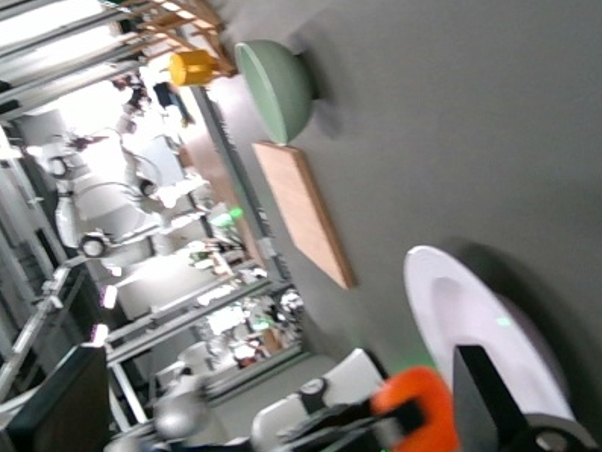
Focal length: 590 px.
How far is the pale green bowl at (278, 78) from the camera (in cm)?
68.8
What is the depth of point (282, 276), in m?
2.04
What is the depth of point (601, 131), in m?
0.28
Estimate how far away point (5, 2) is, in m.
1.45
